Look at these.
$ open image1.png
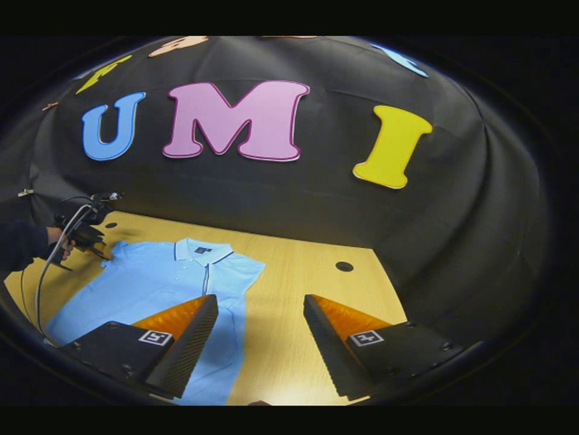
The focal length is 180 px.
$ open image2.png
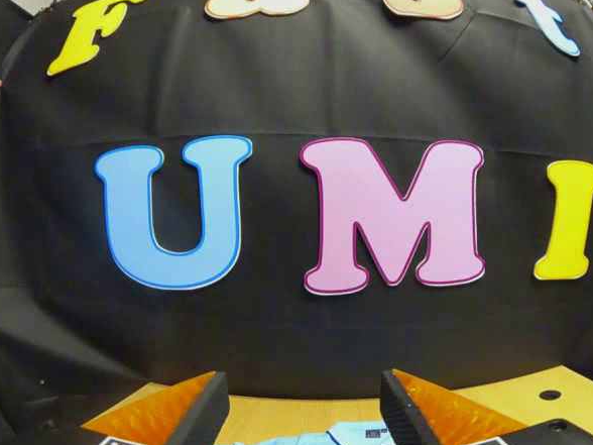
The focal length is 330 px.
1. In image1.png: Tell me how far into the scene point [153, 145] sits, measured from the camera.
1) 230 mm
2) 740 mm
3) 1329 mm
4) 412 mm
4
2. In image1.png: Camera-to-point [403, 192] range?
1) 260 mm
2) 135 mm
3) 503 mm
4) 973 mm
3
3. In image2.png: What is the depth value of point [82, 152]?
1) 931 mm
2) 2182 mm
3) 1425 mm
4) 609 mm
4
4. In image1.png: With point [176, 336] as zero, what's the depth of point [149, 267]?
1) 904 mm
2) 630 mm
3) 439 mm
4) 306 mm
4
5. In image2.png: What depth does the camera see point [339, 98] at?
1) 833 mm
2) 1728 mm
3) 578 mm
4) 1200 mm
3
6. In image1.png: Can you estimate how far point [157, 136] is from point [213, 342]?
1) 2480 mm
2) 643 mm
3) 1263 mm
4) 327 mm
2
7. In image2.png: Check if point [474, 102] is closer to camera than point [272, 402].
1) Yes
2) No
1
